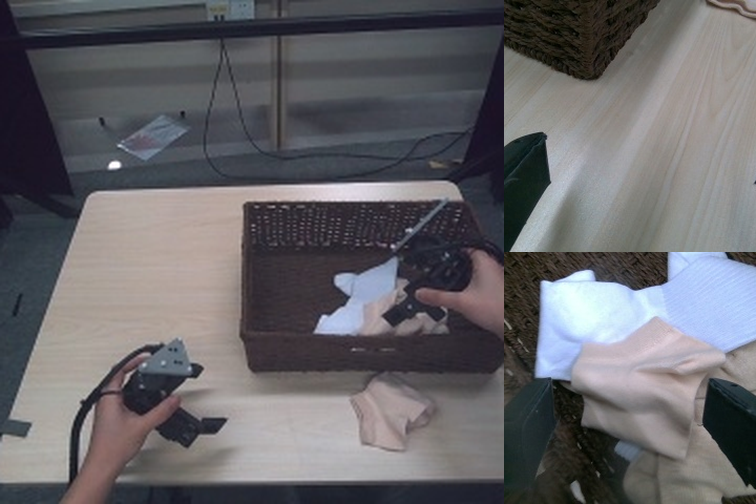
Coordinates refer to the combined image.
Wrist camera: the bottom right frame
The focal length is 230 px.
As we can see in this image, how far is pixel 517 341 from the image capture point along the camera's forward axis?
19.4cm

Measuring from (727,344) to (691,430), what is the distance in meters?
0.059

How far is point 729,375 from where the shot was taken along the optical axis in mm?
156

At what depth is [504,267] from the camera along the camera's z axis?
0.197 metres

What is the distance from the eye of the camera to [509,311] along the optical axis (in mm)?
197

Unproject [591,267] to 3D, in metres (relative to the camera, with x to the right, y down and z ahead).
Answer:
(-0.033, -0.095, 0.193)

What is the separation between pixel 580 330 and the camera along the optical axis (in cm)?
16.8

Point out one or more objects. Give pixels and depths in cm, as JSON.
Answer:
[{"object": "white sock", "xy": [596, 315], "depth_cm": 16.8}, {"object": "folded peach sock", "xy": [643, 394], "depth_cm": 14.2}]

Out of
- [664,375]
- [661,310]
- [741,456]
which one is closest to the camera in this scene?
[741,456]

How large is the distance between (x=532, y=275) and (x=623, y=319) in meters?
0.100

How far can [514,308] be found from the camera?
194 millimetres

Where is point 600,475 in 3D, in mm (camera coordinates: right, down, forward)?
(-24, 77, 180)

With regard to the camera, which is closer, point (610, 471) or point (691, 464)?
point (691, 464)

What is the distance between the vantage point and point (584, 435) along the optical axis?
7.29 inches

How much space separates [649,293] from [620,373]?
0.072 metres

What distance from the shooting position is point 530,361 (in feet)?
0.617

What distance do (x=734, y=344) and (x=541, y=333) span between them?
0.135m

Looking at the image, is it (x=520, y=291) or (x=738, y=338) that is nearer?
(x=738, y=338)
